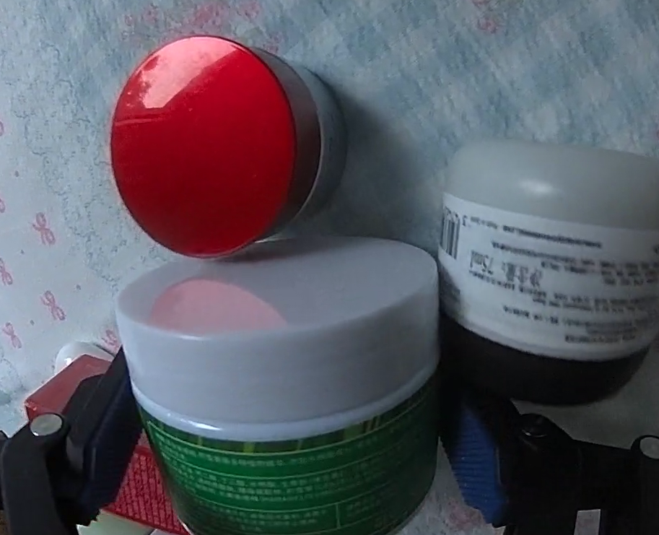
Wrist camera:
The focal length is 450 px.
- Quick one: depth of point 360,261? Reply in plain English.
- The camera sees point 360,261 at a depth of 3.8 inches.
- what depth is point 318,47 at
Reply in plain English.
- The camera is separated from point 318,47 by 4.5 inches.
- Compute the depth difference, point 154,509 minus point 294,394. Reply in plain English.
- From the viewpoint, point 154,509 is farther than point 294,394 by approximately 2.3 inches.
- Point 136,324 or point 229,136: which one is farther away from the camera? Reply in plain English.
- When point 136,324 and point 229,136 are compared by camera distance, the farther is point 229,136.
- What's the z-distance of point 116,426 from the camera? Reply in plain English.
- From the look of it, point 116,426 is 3.1 inches from the camera.
